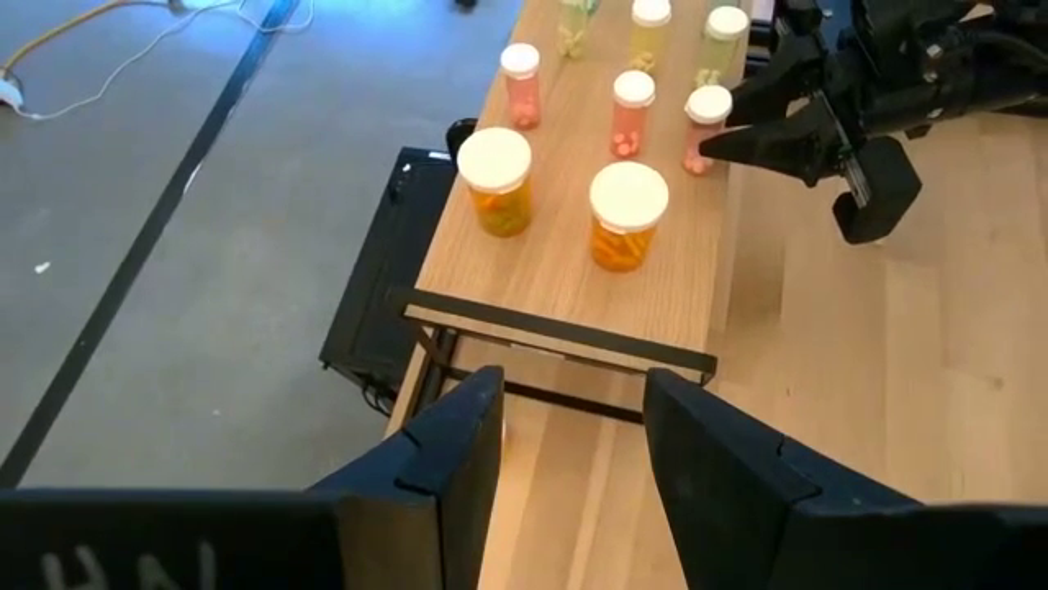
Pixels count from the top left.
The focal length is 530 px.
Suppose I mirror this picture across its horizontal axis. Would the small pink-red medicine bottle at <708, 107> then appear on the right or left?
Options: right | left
right
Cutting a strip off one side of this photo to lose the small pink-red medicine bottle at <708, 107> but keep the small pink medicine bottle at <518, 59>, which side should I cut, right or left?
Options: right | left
right
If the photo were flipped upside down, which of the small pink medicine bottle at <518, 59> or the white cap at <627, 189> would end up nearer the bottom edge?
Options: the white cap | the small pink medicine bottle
the small pink medicine bottle
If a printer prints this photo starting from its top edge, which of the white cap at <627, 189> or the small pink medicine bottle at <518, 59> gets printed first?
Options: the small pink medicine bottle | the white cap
the small pink medicine bottle
